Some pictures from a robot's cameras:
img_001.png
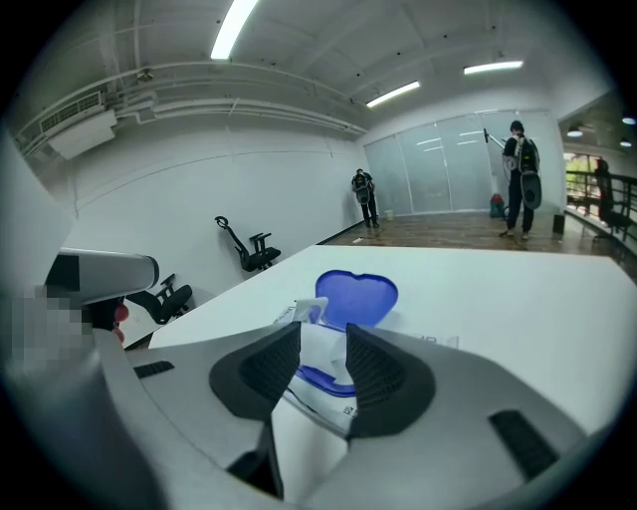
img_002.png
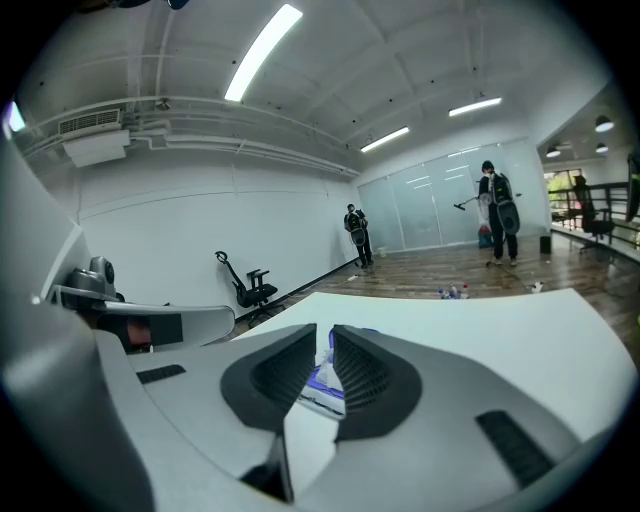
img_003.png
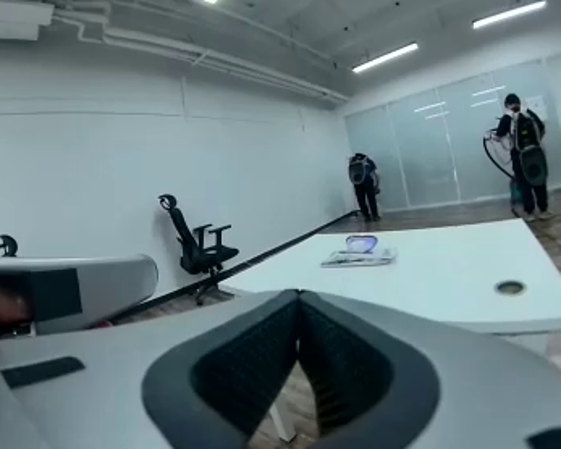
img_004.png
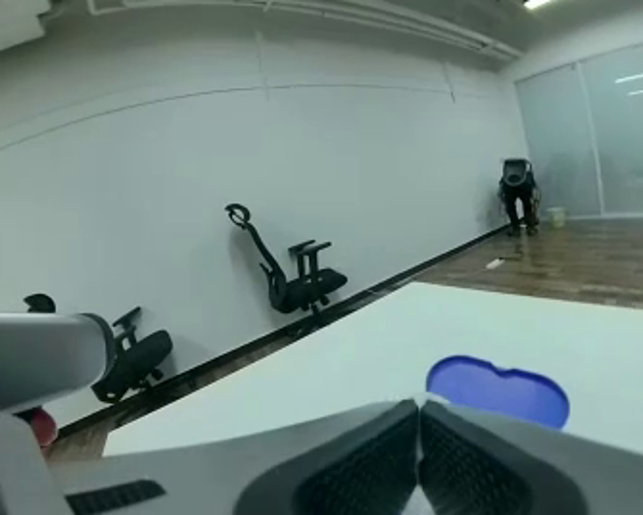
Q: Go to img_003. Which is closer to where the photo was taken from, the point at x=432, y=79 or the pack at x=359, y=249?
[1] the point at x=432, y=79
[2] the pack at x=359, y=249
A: 2
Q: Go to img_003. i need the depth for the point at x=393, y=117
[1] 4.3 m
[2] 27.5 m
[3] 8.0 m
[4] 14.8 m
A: 1
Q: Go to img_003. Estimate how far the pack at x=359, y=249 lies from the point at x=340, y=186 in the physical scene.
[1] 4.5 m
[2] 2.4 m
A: 1
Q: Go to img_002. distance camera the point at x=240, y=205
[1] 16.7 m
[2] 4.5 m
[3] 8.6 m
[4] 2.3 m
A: 4
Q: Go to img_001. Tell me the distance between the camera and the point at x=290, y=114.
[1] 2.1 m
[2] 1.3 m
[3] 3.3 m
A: 1
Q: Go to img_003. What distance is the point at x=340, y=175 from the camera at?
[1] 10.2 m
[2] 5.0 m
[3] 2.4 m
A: 2
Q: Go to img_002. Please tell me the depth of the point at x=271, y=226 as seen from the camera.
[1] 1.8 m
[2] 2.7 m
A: 2
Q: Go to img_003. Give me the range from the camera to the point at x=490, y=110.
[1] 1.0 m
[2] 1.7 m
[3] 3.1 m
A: 3
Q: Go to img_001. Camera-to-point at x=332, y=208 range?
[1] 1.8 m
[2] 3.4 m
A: 2
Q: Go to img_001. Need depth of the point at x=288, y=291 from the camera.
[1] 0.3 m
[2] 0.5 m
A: 1
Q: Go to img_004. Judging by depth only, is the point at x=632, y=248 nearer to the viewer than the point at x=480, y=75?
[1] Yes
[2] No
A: 1
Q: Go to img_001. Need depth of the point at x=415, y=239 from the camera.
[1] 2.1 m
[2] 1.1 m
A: 1
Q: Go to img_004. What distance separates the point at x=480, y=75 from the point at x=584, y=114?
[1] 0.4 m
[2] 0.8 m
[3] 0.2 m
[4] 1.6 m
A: 4
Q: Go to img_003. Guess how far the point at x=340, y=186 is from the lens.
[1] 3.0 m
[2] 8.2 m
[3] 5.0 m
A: 3
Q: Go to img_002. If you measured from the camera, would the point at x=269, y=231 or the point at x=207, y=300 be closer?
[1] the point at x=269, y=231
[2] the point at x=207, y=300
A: 2
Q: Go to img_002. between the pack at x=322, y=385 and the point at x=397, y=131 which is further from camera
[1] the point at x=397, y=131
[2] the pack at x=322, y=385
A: 1
